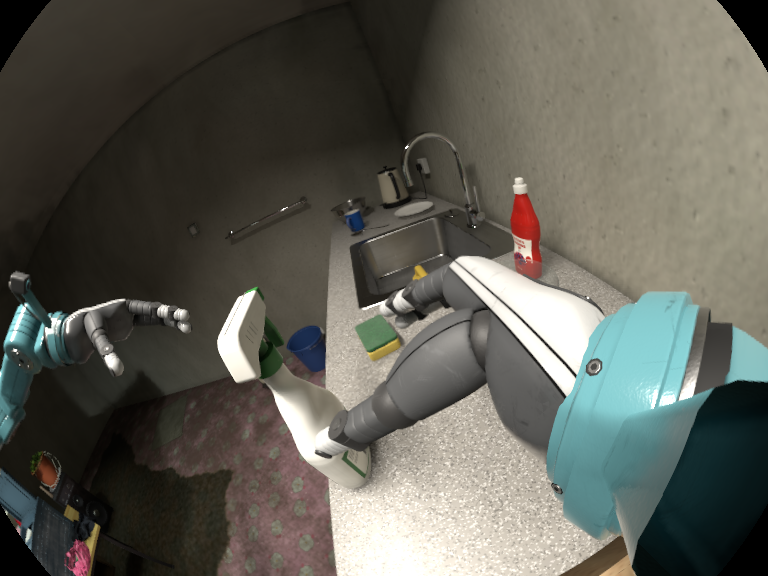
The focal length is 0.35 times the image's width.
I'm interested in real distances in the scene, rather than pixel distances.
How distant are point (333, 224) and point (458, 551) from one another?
5.434ft

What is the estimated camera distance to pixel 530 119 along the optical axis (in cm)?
45.9

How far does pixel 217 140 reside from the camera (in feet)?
4.280

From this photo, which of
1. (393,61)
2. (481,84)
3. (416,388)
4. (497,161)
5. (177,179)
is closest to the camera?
(416,388)

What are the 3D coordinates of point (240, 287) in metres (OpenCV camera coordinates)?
(-1.075, -0.004, 1.792)

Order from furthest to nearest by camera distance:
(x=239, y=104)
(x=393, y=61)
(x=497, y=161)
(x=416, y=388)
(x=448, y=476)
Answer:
1. (x=239, y=104)
2. (x=393, y=61)
3. (x=497, y=161)
4. (x=448, y=476)
5. (x=416, y=388)

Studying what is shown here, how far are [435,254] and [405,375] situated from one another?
3.652 ft

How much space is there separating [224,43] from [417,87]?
1340 millimetres

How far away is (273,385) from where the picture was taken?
0.738ft

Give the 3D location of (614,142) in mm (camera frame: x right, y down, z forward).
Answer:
(389, -246, 278)

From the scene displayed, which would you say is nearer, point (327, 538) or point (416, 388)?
point (416, 388)

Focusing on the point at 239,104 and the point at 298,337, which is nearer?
the point at 239,104

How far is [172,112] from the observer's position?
1.116m

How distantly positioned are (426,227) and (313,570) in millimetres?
1659

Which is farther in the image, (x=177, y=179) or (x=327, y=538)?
(x=177, y=179)

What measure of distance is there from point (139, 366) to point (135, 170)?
204.6 cm

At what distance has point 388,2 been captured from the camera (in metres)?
0.665

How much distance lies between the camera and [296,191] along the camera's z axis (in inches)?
61.95

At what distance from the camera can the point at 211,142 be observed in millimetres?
1300

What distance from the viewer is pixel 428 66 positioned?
748mm

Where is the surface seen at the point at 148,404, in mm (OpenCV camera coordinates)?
(-2832, 1401, 2076)

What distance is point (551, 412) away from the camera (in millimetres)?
48

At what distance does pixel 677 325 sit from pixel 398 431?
0.382 meters
